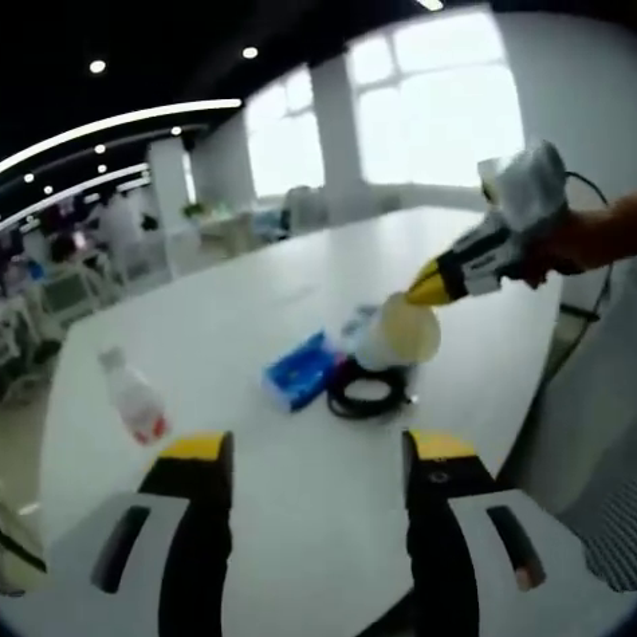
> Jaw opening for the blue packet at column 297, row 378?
roughly 3.1 inches
